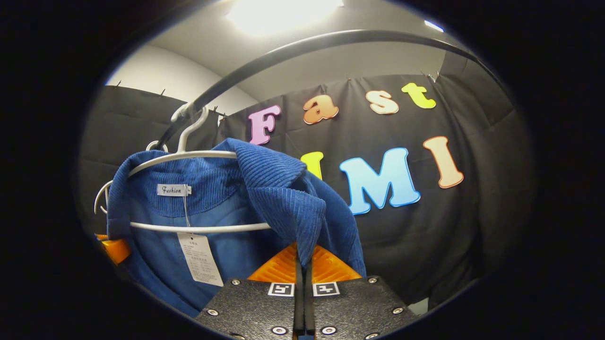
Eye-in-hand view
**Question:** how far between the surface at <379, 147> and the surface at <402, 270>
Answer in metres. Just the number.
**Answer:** 0.740

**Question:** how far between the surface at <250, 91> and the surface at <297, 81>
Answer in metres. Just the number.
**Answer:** 0.792

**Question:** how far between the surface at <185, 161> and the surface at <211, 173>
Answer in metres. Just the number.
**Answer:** 0.049

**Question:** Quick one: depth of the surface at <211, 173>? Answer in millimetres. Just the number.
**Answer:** 161

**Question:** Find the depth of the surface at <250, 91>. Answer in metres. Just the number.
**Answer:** 2.068

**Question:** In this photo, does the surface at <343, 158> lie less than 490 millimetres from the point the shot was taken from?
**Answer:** Nope.

